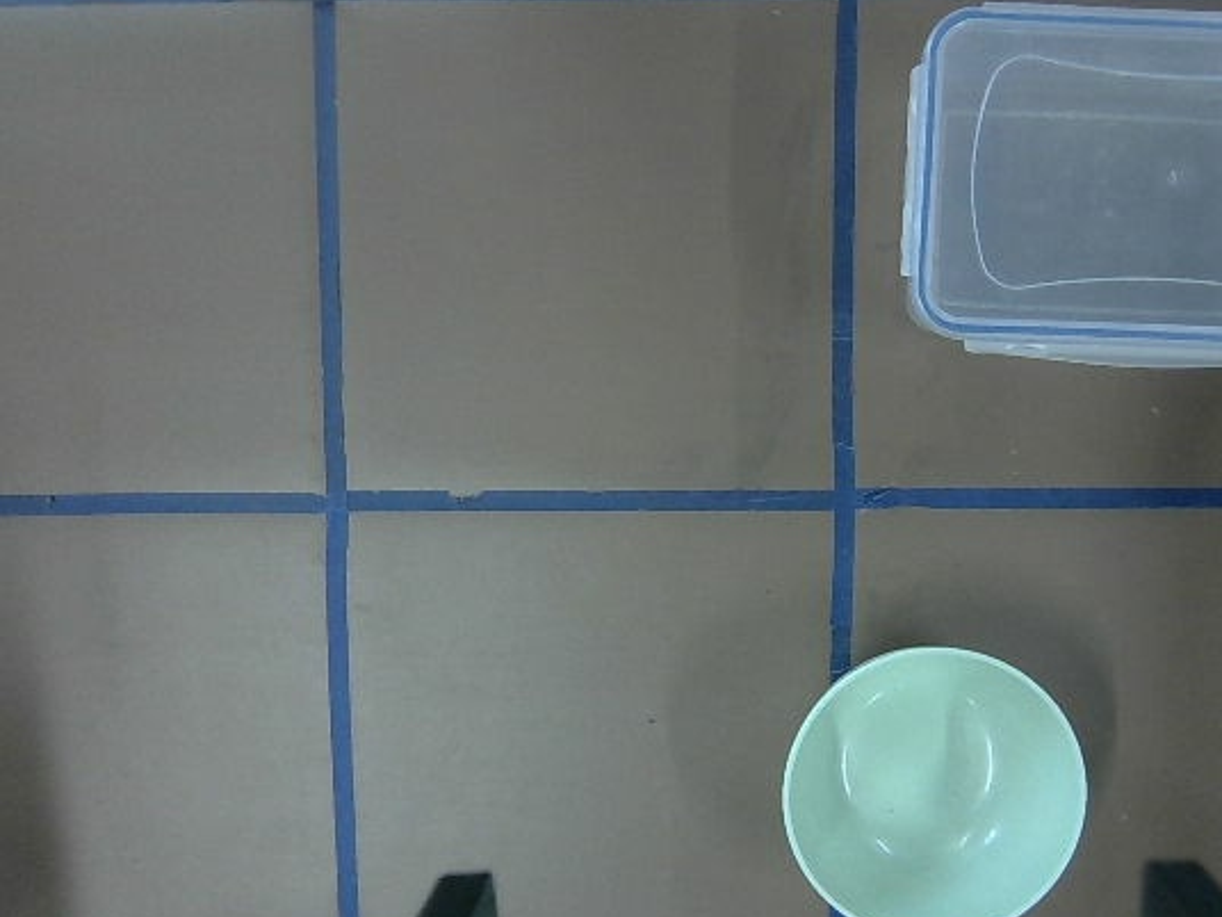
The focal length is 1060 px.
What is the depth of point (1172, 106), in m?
0.430
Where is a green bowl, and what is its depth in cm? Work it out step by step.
Location: (935, 792)
Edge pixels: (783, 794), (1086, 794)
Apparent size = 1086 − 783 = 303 px
True size ≈ 13.5 cm
Depth = focal length × true size / apparent size = 1060 × 13.5 / 303 = 47.2 cm
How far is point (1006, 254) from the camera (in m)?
0.431
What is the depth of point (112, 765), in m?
0.529
